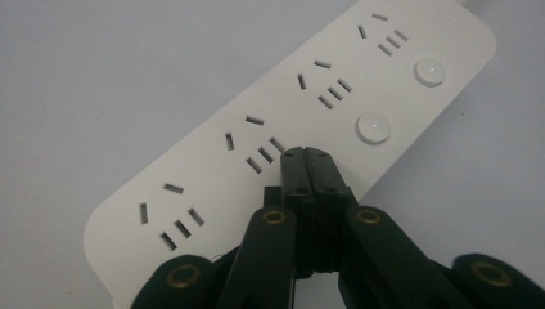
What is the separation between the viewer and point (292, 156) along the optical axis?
0.318 ft

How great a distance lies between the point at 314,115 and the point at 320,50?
35mm

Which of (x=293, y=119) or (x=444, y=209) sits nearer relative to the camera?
(x=293, y=119)

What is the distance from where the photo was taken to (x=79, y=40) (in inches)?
6.43

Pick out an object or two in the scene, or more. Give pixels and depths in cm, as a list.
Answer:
- white power strip (212,168): 11.1 cm
- round button (373,128): 11.9 cm

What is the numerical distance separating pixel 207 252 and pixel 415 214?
105mm

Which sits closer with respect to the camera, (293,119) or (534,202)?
(293,119)

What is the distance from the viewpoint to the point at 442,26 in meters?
0.141

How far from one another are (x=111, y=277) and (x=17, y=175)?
3.41 inches

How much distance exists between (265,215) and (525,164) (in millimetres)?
166

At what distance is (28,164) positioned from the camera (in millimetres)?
139

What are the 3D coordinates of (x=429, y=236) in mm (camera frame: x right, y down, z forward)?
(79, 41, 139)

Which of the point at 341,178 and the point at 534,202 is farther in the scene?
the point at 534,202

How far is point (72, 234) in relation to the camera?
13.0 cm

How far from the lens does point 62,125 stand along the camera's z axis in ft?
0.480

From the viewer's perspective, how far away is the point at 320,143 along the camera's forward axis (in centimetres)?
11.7

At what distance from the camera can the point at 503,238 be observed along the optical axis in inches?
5.55

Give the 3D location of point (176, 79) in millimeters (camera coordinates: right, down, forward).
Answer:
(-54, -43, 158)
